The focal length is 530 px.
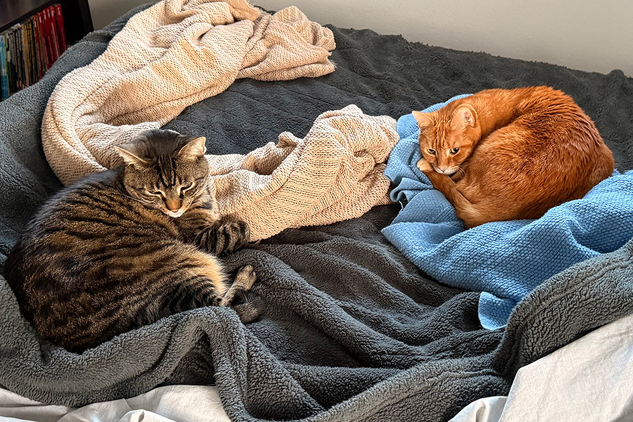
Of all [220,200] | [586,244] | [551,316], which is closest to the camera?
[551,316]

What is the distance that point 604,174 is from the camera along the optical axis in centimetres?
154

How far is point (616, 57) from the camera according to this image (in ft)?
7.89

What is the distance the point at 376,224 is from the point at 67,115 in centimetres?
107

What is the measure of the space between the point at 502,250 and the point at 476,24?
5.05ft

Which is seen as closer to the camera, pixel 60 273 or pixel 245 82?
pixel 60 273

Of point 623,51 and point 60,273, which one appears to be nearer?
point 60,273

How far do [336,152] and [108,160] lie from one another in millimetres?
724

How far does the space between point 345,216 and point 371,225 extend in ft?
0.29

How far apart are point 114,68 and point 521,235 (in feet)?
5.02

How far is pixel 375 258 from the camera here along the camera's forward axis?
150 centimetres

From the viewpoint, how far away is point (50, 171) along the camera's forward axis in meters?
1.74

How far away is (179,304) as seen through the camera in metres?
1.28

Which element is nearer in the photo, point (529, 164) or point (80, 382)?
point (80, 382)

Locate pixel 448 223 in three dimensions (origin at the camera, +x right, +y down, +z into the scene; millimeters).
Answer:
(398, 37, 1600)

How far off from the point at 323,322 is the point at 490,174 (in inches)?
26.8

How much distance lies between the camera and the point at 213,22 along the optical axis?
226 cm

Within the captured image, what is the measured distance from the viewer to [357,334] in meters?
1.26

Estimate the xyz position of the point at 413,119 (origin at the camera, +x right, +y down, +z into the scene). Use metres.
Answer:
(0.36, -0.34, 1.97)

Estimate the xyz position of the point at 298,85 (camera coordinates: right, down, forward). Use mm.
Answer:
(-74, -525, 2227)

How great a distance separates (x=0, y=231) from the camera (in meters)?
1.50

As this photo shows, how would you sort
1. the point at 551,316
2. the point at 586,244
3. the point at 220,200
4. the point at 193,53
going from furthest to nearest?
the point at 193,53, the point at 220,200, the point at 586,244, the point at 551,316

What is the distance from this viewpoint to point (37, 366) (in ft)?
3.70
